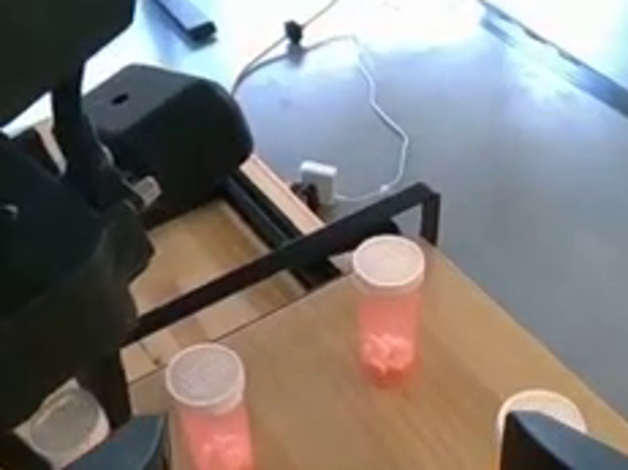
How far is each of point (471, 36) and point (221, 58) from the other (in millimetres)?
647

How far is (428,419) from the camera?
1.141 feet

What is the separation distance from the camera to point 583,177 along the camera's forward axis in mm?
1919

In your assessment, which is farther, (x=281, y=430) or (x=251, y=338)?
(x=251, y=338)

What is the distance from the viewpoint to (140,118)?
23.1cm

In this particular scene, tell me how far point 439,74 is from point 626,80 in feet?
1.44

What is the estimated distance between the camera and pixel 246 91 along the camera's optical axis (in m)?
2.19

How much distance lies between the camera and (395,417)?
34.8 cm

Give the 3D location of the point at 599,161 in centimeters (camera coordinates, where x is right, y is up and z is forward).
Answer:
(61.3, 15.5, 195.3)

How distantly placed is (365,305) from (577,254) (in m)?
1.51

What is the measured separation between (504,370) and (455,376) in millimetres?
20

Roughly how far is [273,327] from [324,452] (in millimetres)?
68

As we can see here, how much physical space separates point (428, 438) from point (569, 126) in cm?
181.0

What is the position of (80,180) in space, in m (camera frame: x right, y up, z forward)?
(-0.058, 0.013, 0.216)

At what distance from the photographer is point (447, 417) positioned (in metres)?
0.35

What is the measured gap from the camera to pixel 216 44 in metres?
2.37

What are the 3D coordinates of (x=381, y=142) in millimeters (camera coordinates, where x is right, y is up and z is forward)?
(151, 207, 2039)

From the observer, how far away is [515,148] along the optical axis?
2.00 metres

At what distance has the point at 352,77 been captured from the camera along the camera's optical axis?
223.3 centimetres
